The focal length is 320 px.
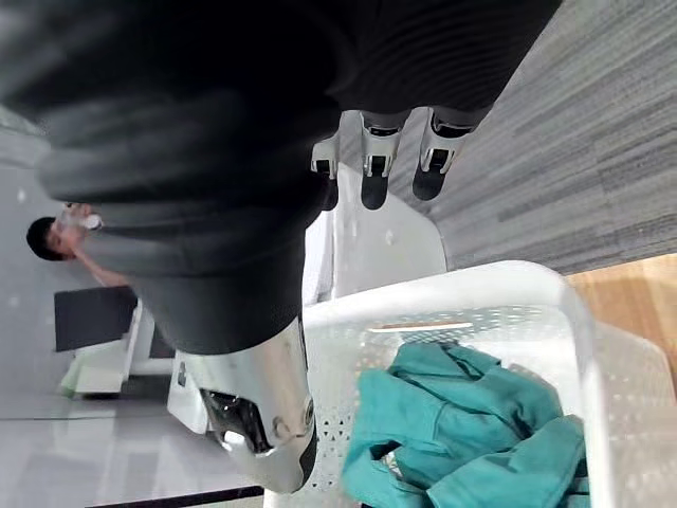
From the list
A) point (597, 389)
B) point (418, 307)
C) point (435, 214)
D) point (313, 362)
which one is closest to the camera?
point (597, 389)

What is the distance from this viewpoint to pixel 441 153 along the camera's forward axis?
130 mm

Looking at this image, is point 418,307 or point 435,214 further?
point 435,214

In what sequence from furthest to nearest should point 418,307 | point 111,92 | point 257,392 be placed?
1. point 418,307
2. point 257,392
3. point 111,92

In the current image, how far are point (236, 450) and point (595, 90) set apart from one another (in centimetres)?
88.9

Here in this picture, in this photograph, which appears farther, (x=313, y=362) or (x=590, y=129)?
(x=590, y=129)

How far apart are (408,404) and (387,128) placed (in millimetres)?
226

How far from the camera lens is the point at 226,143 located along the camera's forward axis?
4.1 cm

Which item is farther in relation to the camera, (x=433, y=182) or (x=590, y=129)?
(x=590, y=129)

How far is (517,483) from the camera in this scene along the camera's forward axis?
0.183m

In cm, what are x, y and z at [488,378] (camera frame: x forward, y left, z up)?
(26.6, -13.2, -9.2)

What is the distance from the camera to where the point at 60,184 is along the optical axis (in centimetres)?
4.5

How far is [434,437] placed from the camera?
9.69 inches

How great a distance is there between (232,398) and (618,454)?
14.2 centimetres

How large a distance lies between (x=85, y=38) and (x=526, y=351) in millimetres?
312

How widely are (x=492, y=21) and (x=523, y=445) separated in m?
0.237

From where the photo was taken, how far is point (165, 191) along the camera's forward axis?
0.043 m

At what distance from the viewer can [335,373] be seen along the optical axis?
0.331m

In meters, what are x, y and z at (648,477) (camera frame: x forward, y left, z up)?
(0.123, -0.126, -0.083)

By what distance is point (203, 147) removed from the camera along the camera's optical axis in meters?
0.041

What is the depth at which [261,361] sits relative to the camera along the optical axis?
60 millimetres

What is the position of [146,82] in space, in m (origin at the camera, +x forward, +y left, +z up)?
(0.036, 0.021, 0.021)

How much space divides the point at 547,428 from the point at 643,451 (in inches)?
4.10
